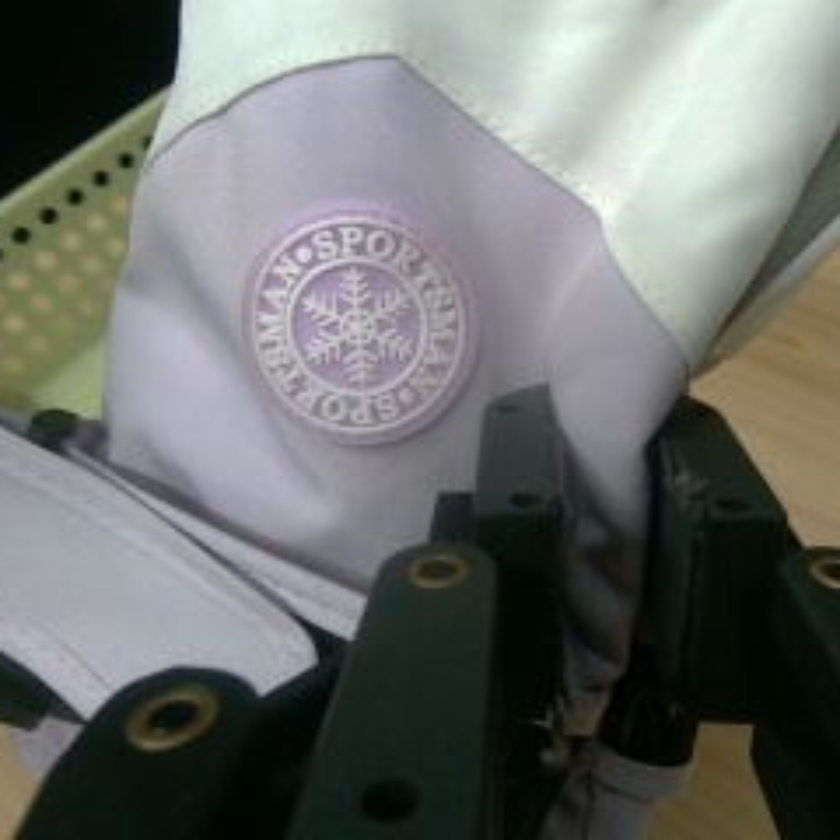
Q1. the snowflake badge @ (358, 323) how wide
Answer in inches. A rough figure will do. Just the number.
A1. 1

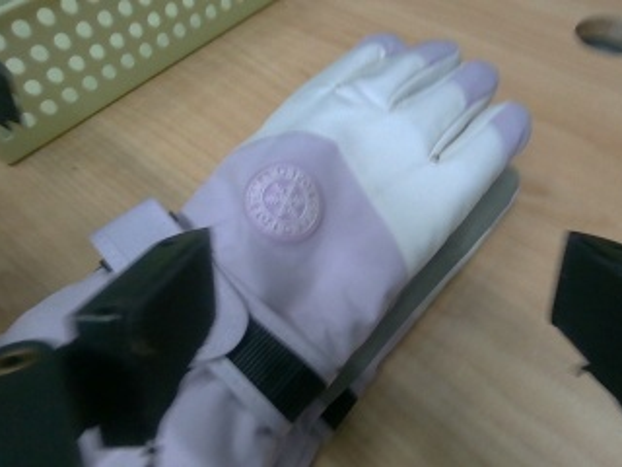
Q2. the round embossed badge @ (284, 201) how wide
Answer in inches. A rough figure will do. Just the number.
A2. 1

